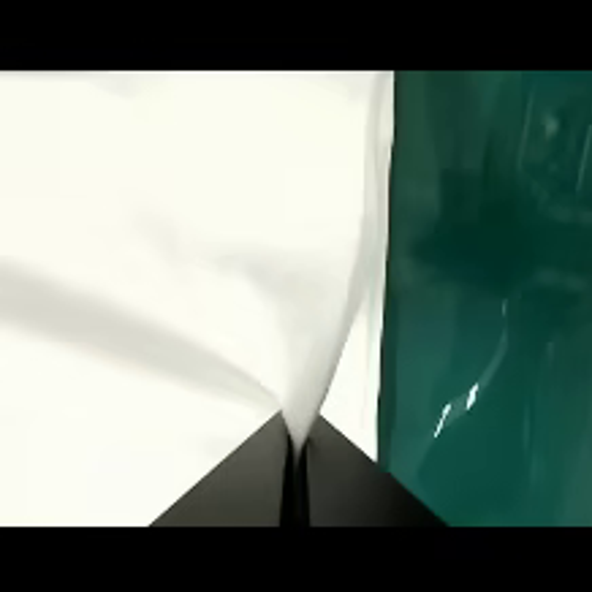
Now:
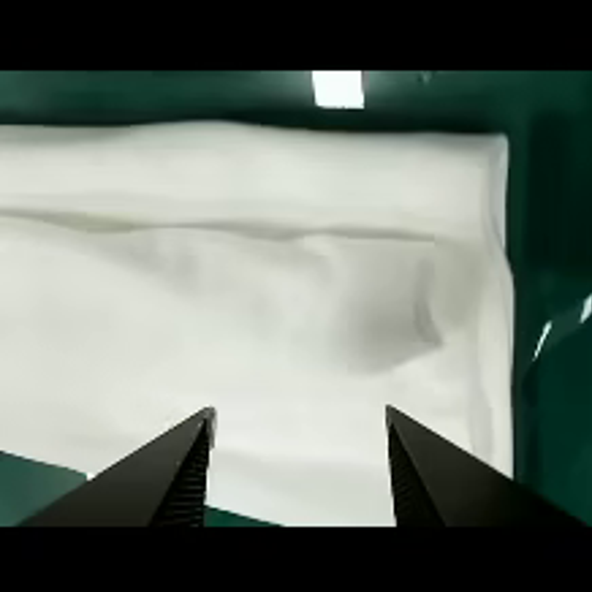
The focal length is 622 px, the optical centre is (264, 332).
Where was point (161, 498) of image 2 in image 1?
on the gripper
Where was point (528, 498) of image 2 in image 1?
on the gripper
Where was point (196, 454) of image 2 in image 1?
on the gripper
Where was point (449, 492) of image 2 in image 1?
on the gripper
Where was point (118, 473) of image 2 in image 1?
on the gripper
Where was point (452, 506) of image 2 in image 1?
on the gripper
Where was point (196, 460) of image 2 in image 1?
on the gripper
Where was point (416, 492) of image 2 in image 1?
on the gripper
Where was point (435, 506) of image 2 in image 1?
on the gripper
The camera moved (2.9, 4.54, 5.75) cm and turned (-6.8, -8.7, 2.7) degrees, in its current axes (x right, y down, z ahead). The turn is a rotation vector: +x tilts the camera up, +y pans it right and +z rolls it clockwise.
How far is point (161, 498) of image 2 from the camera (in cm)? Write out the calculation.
In image 1: it moves with the camera, so can't triangulate
Depth ≈ 12.3 cm
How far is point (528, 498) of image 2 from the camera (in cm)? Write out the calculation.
In image 1: it moves with the camera, so can't triangulate
Depth ≈ 11.1 cm
